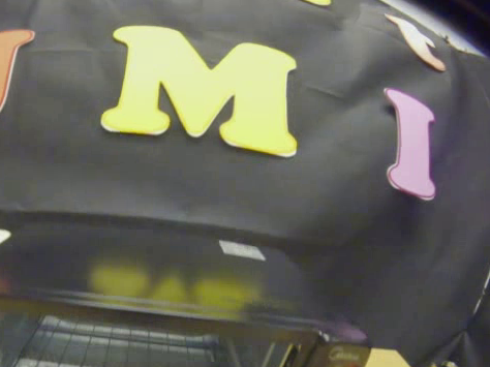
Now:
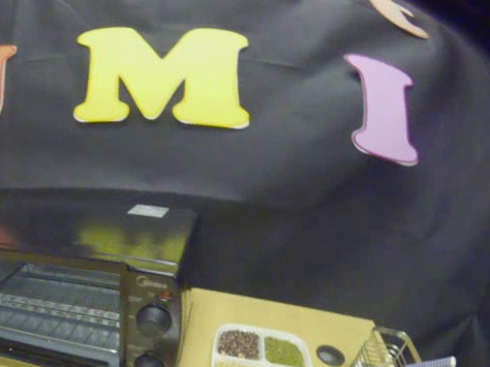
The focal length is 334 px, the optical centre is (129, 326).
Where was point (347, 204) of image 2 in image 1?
[374, 238]
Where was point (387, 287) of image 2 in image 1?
[397, 315]
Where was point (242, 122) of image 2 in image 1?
[290, 150]
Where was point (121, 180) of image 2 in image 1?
[152, 207]
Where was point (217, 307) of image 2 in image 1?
hidden
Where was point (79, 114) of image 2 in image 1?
[107, 121]
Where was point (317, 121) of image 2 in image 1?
[358, 155]
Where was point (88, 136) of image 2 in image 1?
[114, 150]
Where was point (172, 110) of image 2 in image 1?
[218, 128]
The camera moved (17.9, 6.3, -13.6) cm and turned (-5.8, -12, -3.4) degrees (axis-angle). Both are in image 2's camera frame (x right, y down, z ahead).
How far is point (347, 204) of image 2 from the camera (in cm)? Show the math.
In image 1: (374, 238)
Lens distortion: too large to triangulate
Estimated depth ~ 53.0 cm
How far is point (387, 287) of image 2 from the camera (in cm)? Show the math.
In image 1: (397, 315)
Lens distortion: too large to triangulate
Estimated depth ~ 61.3 cm
